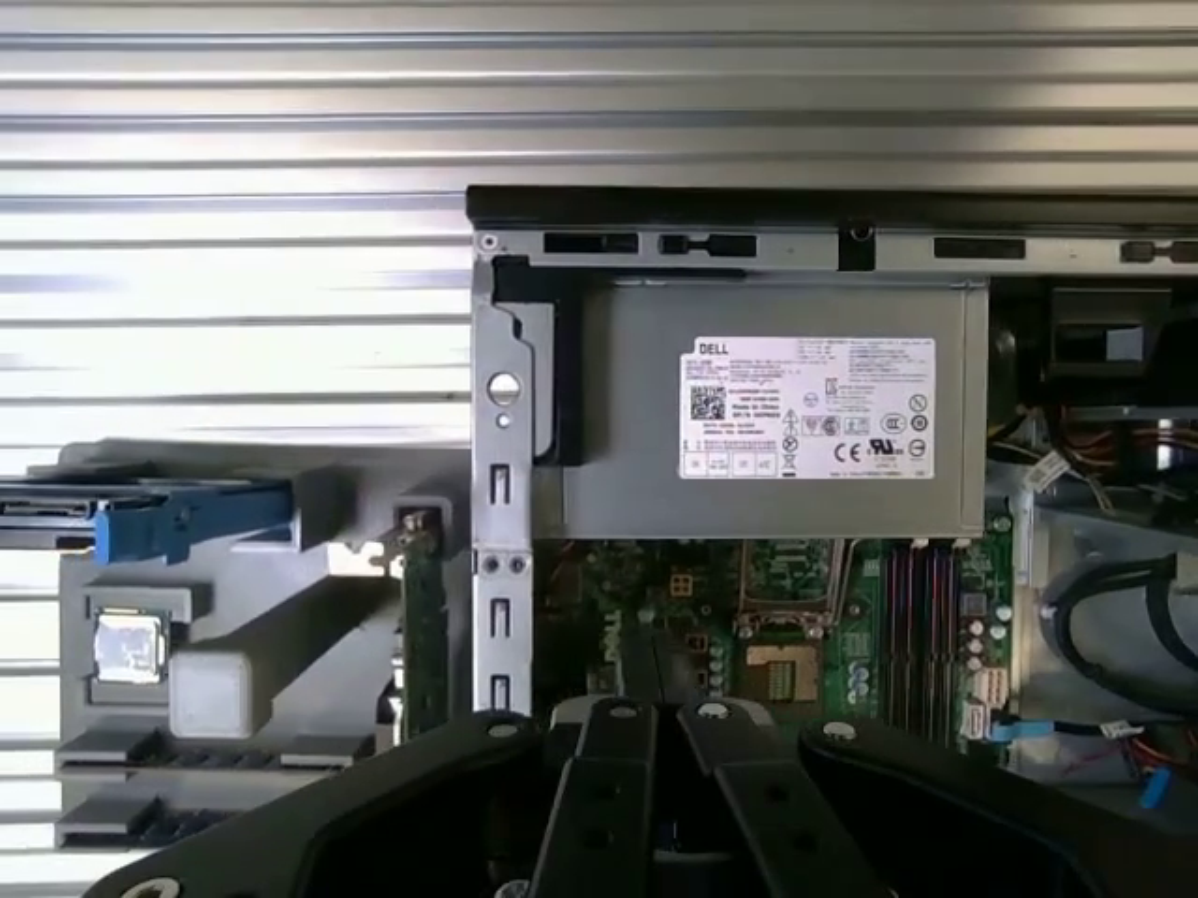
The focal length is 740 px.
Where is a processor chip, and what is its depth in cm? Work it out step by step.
Location: (131, 637)
Edges: (94, 647), (165, 647)
Size in pixels = 165 - 94 = 71 px
Actual size ≈ 3.5 cm
Depth = focal length * actual size / size in pixels = 740 * 3.5 / 71 = 36.5 cm
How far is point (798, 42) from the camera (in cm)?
36.8
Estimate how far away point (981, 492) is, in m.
0.23
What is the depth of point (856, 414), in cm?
22.3
